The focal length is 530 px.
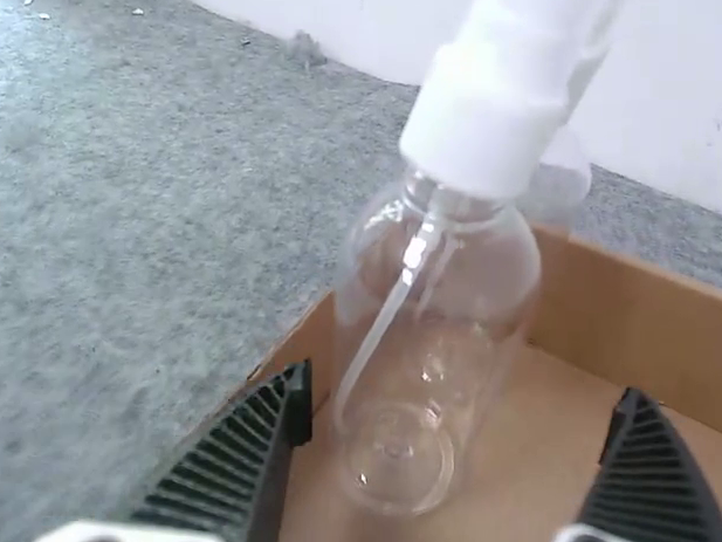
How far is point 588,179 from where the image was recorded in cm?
30.1

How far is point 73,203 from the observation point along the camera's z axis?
0.25 metres

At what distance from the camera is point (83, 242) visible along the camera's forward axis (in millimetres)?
231

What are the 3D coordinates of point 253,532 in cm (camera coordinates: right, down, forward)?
(-1.6, 4.0, 8.1)

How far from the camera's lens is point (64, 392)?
0.18 metres

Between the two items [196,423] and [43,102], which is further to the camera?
[43,102]

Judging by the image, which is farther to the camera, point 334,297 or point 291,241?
point 291,241

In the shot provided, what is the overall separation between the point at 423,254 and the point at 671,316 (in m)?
0.11

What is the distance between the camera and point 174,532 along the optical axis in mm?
77

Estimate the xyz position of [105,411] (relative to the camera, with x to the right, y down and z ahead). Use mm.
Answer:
(-83, 46, 174)

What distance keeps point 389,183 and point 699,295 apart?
16.2 cm

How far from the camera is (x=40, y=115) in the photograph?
30.9 centimetres

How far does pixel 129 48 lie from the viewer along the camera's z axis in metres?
0.39

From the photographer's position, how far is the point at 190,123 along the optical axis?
1.031 ft

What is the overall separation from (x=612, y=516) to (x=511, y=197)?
5.1cm

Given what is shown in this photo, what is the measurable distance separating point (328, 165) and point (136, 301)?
0.420ft

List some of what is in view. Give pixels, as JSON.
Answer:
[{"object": "clear bottle", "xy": [435, 326]}]
